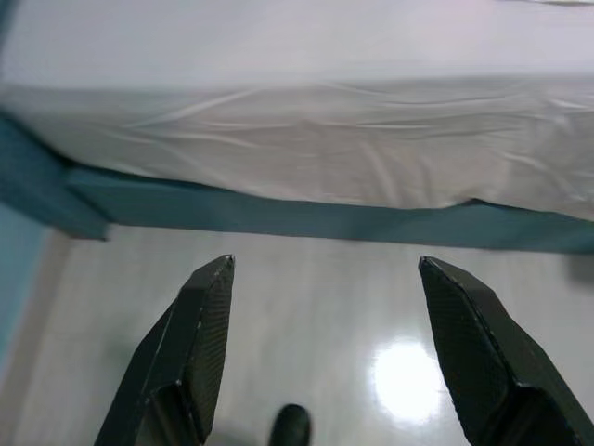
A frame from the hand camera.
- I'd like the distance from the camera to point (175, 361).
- 7.0cm
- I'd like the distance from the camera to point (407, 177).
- 51.9cm
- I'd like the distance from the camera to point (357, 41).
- 44.6cm
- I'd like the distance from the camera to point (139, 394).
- 6.4cm
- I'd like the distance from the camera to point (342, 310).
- 72.4cm
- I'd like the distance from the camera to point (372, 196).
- 56.5cm
